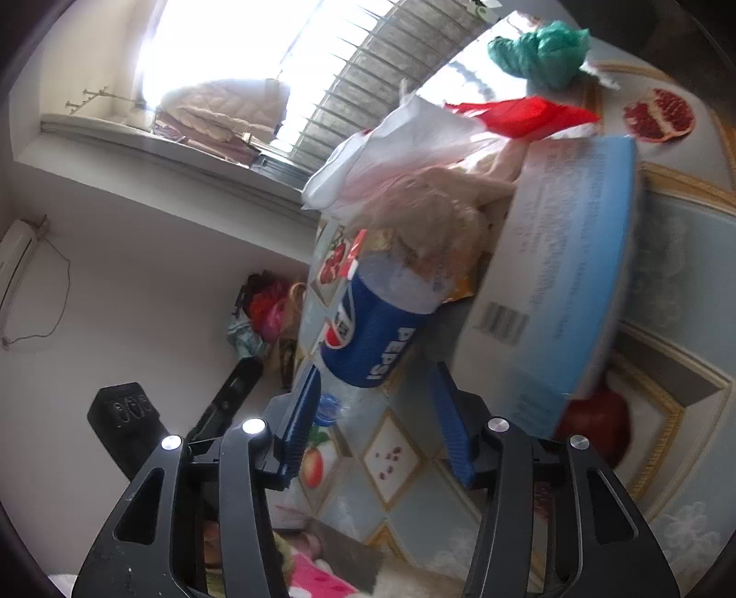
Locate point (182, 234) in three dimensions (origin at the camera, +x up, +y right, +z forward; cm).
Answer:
(32.0, -90.7, 105.9)

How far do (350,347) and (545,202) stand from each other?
15.0cm

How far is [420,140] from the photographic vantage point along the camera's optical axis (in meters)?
0.129

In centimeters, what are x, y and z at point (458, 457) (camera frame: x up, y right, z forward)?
(-4.6, 2.4, 7.3)

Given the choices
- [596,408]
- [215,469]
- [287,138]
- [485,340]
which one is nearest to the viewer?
[215,469]

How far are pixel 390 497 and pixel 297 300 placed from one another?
43.41 inches

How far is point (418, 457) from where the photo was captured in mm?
185

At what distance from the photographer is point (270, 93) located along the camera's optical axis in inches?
54.84

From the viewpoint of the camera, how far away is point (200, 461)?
0.063m

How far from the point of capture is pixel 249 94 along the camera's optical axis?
1350 mm

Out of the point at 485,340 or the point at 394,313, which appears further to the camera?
the point at 394,313

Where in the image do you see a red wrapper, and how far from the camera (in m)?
[525, 115], 0.128 m

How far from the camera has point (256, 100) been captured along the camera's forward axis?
1.388 m

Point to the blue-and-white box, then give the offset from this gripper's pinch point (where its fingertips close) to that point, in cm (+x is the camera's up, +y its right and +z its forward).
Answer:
[561, 267], offset (5.3, 8.2, -2.1)

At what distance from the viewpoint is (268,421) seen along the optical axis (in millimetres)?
84

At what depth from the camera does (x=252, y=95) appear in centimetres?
136.1

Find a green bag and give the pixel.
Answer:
(538,51)

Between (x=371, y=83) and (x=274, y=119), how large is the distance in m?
0.799

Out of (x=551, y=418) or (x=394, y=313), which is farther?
(x=394, y=313)

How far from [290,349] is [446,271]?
1.188m
